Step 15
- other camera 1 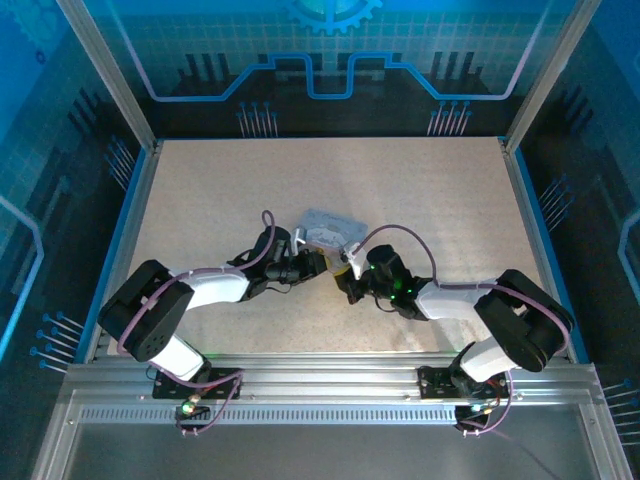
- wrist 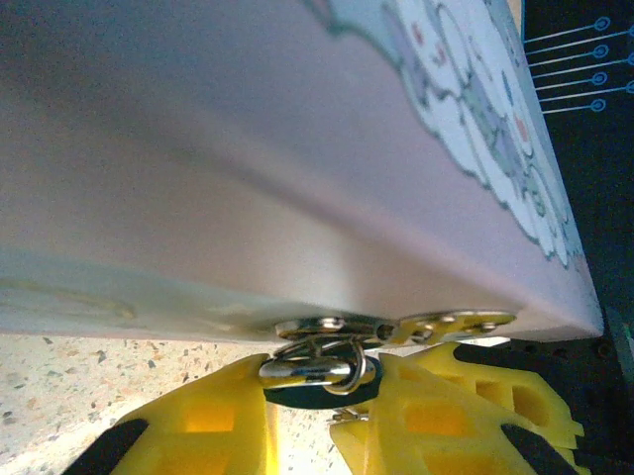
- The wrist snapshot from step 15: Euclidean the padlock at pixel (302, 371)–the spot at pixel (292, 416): 12.6 centimetres
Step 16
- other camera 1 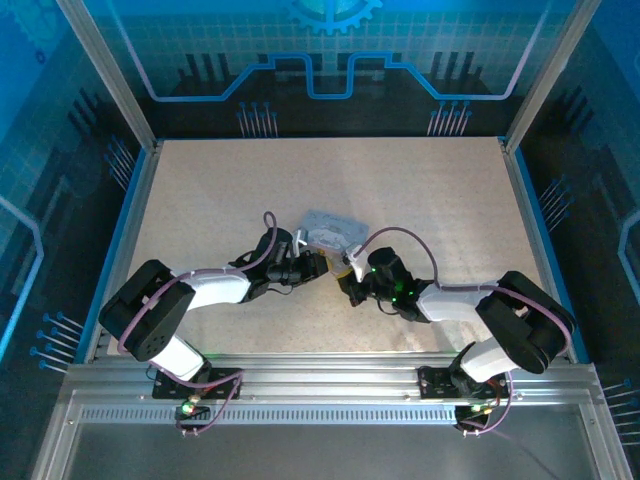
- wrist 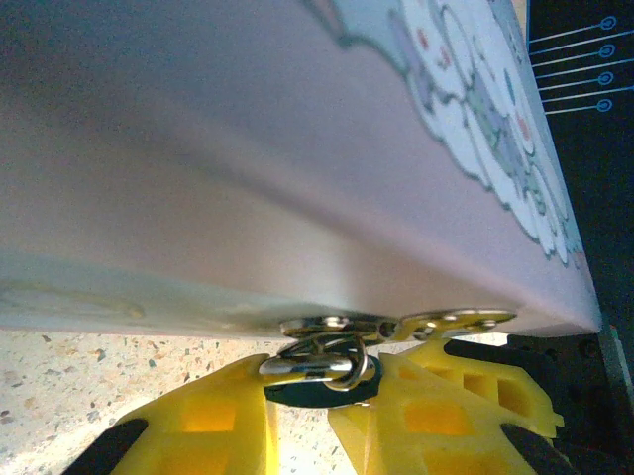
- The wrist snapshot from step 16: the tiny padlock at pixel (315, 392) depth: 8.1 centimetres
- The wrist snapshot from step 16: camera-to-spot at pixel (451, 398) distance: 6.9 centimetres
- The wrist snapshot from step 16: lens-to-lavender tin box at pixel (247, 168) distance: 3.3 centimetres
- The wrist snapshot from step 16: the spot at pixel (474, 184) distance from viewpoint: 6.4 centimetres
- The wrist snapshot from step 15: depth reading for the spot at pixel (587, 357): 12.7 centimetres
